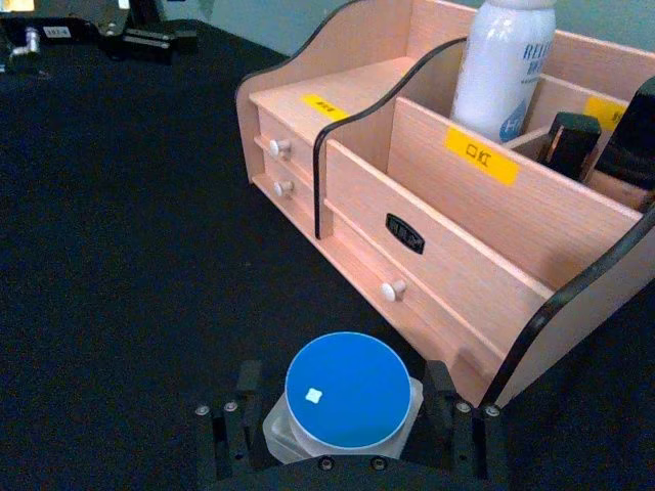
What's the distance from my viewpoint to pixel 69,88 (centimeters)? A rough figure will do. 55 centimeters
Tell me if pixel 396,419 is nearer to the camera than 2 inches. no
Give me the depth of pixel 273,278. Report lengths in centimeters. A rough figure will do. 29 centimeters
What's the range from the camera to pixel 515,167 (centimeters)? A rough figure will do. 21 centimeters
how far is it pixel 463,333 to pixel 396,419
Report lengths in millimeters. 97 millimeters
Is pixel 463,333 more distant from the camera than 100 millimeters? yes
